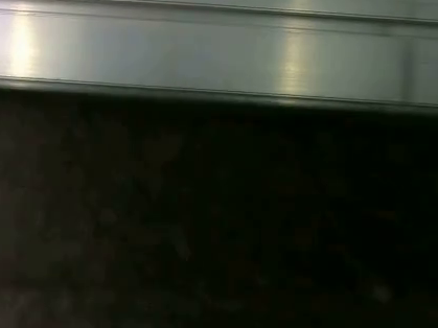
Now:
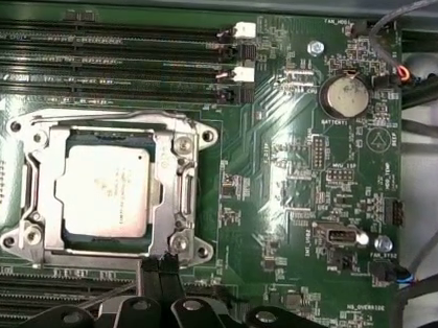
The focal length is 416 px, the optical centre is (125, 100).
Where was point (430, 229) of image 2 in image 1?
out of view
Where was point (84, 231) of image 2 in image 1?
out of view
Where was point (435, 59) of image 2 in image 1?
out of view
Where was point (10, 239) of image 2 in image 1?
out of view
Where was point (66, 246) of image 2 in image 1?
out of view
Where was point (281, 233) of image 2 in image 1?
out of view
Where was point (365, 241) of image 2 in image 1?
out of view
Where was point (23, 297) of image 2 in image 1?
out of view
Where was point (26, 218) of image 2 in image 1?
out of view
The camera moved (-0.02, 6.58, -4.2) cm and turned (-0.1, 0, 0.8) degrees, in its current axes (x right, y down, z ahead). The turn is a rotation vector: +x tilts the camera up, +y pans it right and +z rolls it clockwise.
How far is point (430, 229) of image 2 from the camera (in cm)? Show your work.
In image 1: out of view, so can't triangulate
Depth ≈ 21.4 cm
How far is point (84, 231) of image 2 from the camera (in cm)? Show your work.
In image 1: out of view, so can't triangulate
Depth ≈ 19.3 cm
